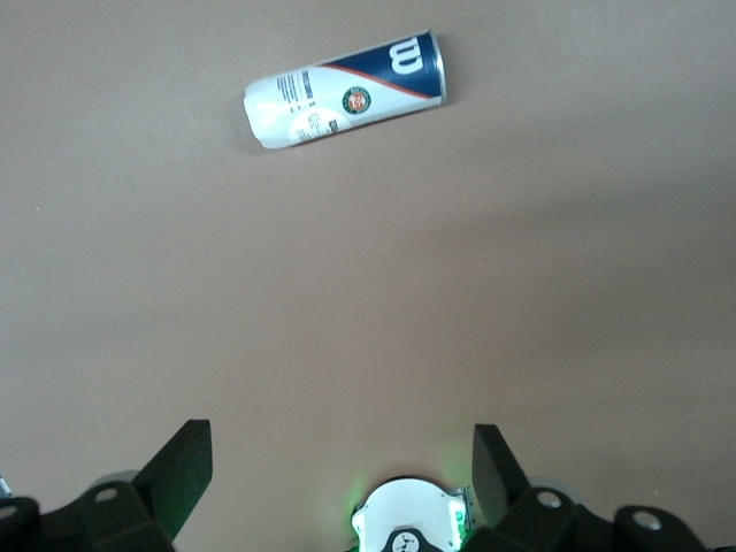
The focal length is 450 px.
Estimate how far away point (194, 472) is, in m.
0.136
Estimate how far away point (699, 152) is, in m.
0.543
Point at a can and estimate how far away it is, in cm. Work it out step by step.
Position in the image: (392, 79)
Edges: (249, 121), (442, 64)
Size in the image = √((442 − 249)² + (121 − 64)²) = 201 px
True size ≈ 20.9 cm
Distance from the camera = focal length × true size ÷ size in the image = 450 × 20.9 ÷ 201 = 46.8 cm
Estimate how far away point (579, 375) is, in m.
0.652
